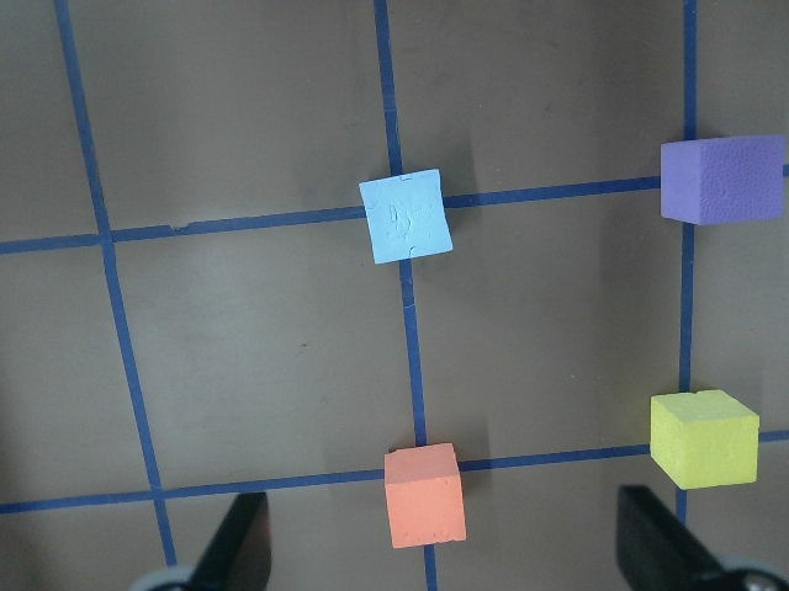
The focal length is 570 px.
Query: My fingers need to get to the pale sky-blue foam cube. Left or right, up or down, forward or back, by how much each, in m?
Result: left by 0.008 metres, up by 0.093 metres, forward by 0.264 metres
